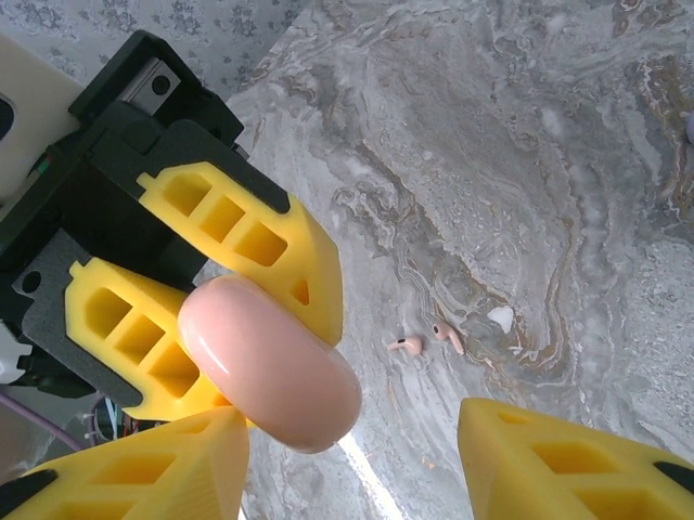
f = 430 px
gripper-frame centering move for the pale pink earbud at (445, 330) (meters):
right by 0.078, then down by 0.127
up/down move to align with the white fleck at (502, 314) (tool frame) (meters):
down by 0.110
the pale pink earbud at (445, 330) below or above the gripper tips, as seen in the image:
above
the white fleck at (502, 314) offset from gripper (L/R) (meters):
right by 0.122
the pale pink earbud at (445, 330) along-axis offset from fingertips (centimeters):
21.8
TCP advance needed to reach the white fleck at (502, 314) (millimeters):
215
